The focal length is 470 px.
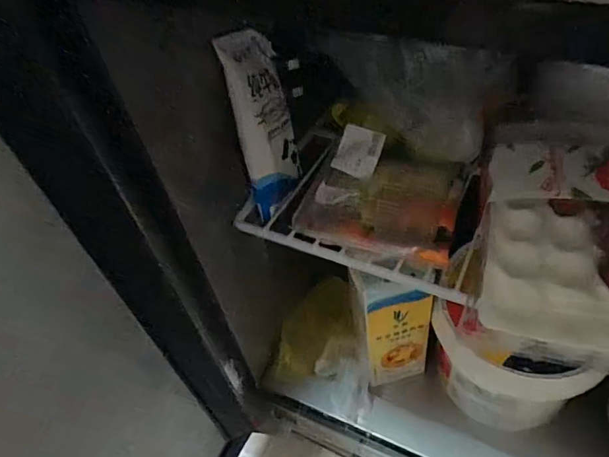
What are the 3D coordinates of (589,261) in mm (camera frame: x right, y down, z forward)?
(203, 24, 316)

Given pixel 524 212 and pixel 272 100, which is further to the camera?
pixel 272 100

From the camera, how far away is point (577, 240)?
1.084ft

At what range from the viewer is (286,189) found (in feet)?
1.421

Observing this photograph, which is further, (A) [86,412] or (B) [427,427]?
(B) [427,427]

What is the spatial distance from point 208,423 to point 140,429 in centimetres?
12.1

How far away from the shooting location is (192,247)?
0.397 metres

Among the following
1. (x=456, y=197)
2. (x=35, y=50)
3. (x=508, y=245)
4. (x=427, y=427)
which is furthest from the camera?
(x=427, y=427)

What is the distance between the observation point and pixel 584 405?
1.635 ft

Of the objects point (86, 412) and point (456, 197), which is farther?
point (456, 197)

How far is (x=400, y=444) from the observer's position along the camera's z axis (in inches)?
20.25

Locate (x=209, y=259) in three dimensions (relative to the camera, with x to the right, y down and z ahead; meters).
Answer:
(-0.083, 0.027, 0.421)

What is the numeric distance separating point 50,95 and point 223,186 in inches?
6.89

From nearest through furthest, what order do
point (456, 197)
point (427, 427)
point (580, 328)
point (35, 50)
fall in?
point (35, 50) → point (580, 328) → point (456, 197) → point (427, 427)

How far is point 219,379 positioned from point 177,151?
241mm

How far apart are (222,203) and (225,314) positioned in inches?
4.45

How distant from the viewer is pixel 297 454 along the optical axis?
2.343ft

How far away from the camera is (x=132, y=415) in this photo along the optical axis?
0.353 meters

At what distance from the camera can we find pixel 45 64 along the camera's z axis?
25.1 cm

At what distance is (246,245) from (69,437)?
0.224m

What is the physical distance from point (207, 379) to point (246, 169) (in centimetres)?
20.6

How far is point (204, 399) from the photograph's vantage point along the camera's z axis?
462 millimetres

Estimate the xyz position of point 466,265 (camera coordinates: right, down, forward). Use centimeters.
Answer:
(13.1, 3.0, 36.7)
